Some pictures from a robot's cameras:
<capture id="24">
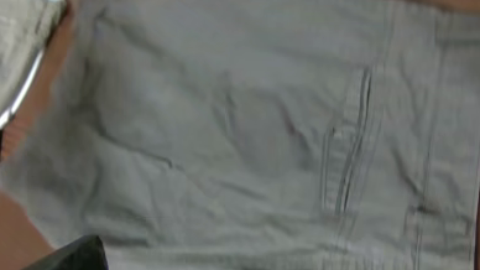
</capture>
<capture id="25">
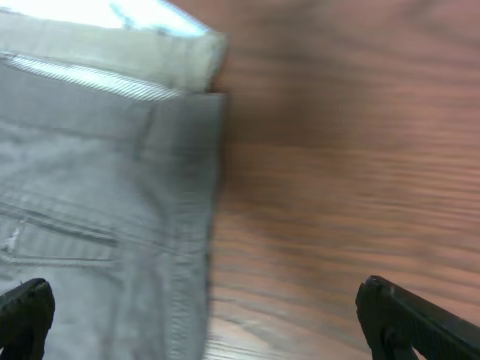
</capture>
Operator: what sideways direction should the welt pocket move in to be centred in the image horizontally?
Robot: right
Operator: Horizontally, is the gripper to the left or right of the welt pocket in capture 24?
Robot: left
